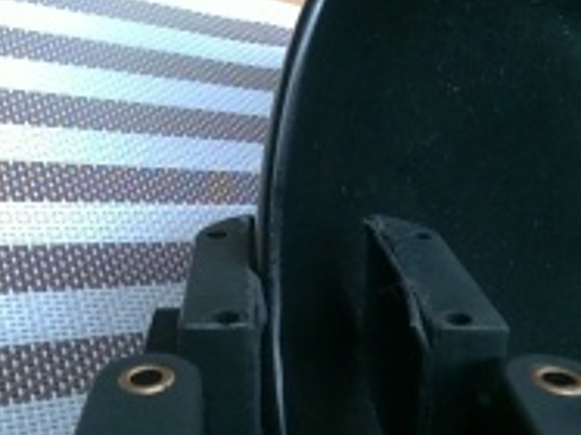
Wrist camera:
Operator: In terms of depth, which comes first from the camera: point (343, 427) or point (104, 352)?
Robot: Point (343, 427)
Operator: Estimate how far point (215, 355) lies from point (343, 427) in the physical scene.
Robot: 32 mm
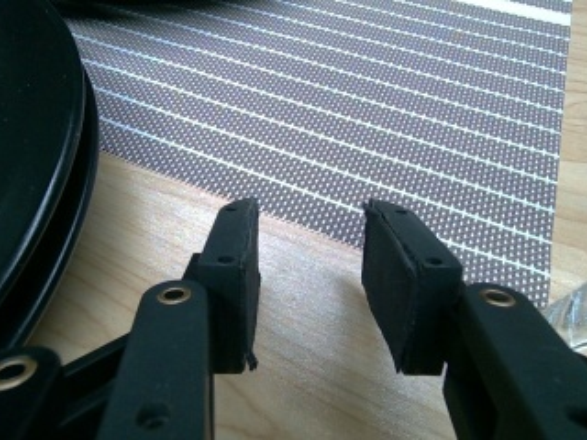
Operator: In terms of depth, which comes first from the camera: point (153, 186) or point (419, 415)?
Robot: Point (419, 415)
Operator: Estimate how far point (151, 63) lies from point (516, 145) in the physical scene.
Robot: 147 mm
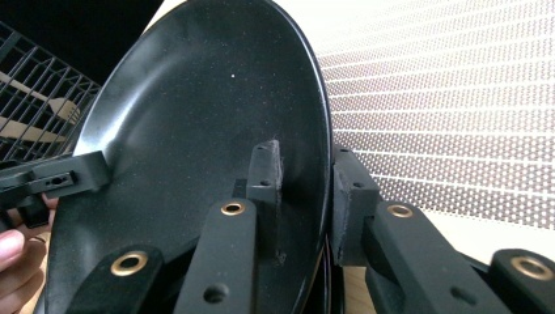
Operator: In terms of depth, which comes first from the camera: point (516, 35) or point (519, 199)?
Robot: Point (519, 199)
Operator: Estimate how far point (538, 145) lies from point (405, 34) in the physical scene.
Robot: 97 mm
